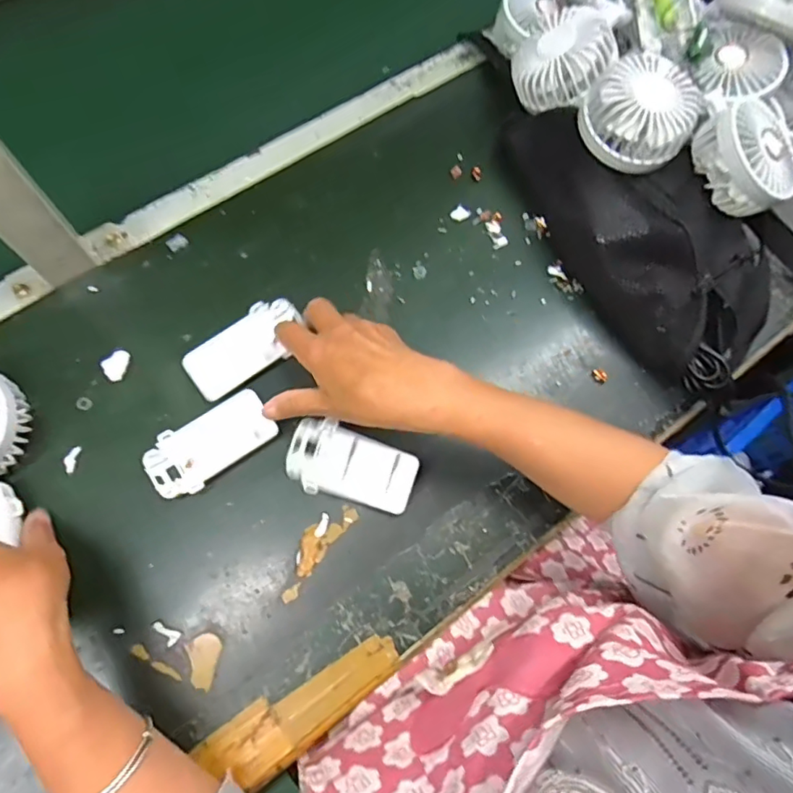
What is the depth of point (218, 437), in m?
0.403
